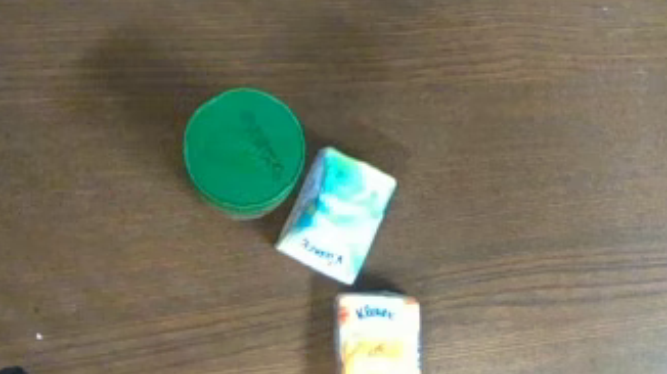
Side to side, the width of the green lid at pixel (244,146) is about three inches.
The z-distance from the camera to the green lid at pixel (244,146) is fourteen inches.
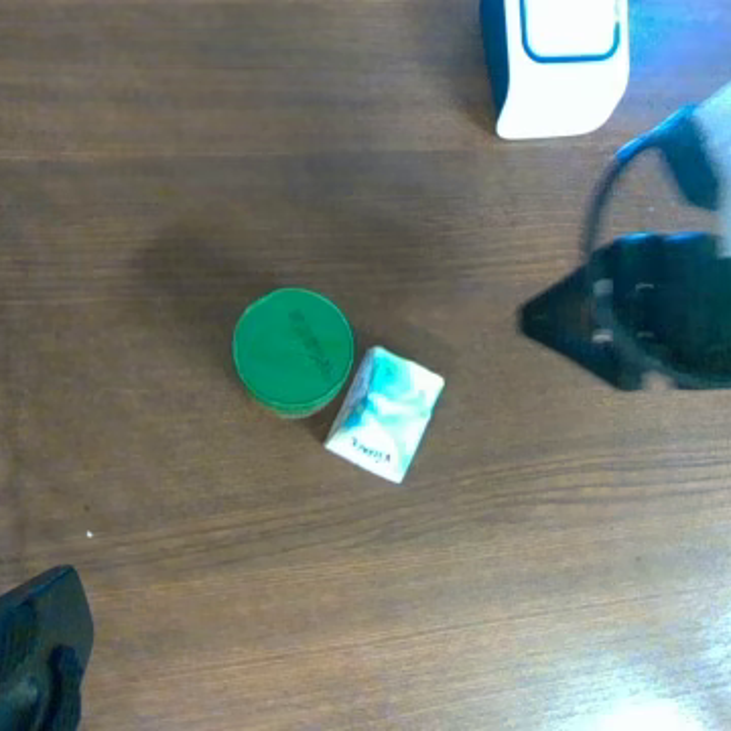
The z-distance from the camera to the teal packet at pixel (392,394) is seventeen inches.
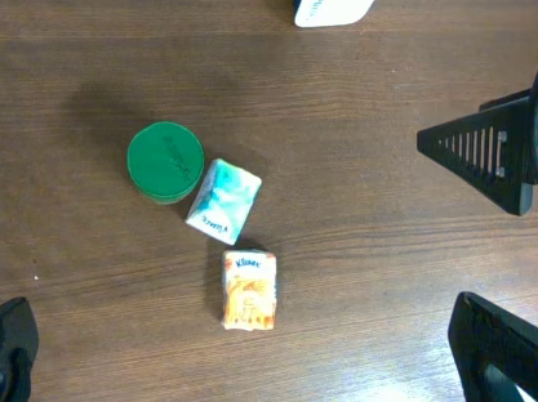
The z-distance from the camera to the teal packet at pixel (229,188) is seventeen inches.
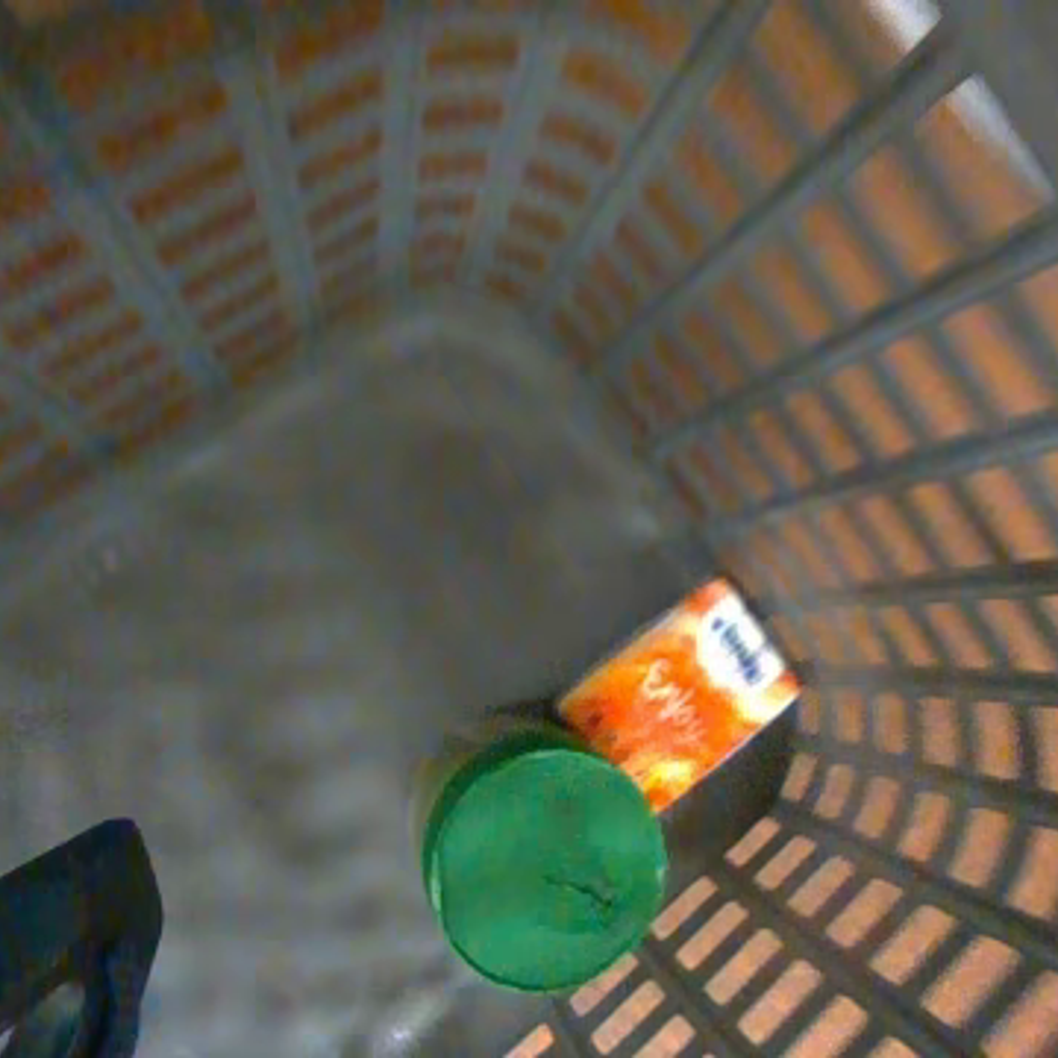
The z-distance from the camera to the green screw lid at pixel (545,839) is ten inches.
